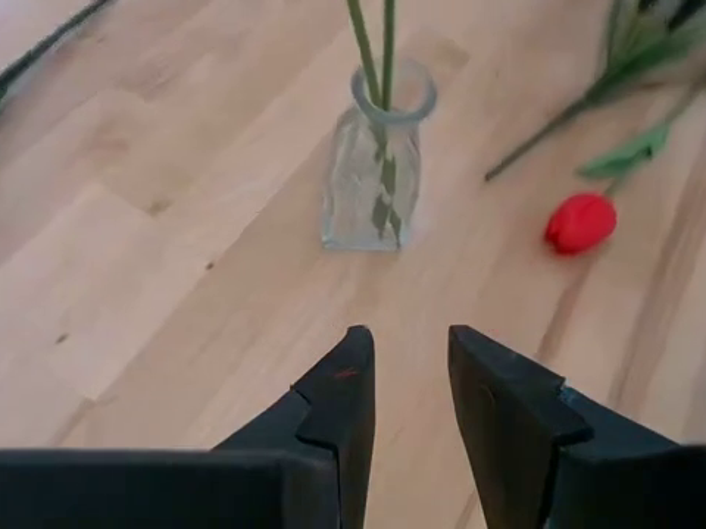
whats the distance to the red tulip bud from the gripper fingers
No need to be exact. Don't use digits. Twenty-three centimetres
